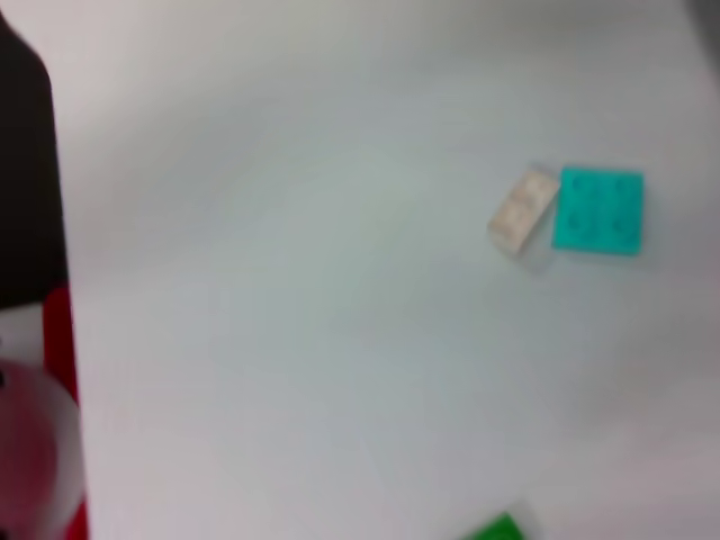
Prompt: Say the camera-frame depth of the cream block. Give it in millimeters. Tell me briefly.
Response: Depth: 274 millimetres.

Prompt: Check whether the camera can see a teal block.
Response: yes

